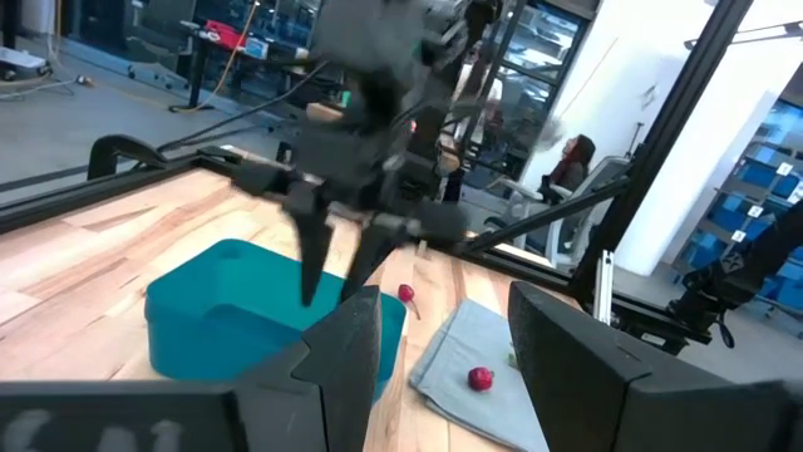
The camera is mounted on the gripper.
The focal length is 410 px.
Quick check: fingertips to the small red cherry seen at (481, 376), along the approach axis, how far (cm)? 23.6 cm
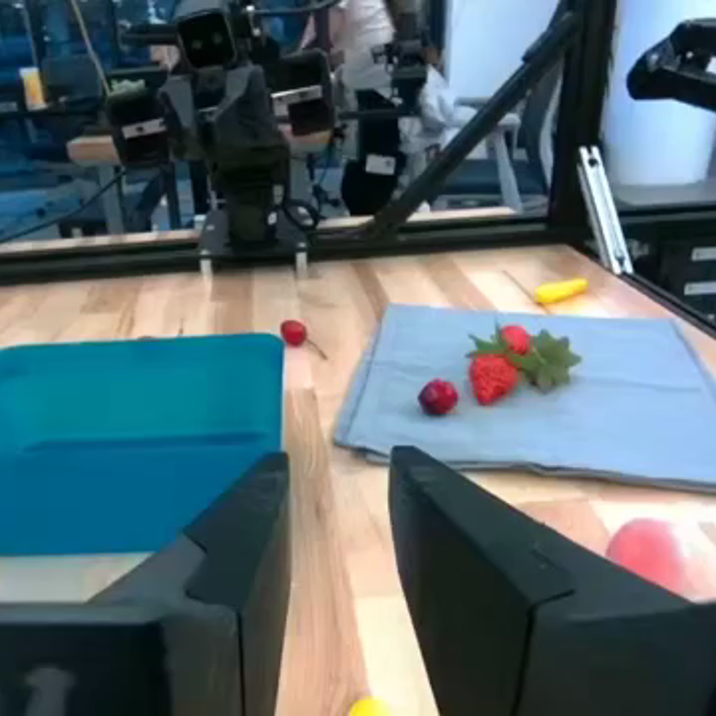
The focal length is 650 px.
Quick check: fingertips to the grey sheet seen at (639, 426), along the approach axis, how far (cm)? 26.2 cm
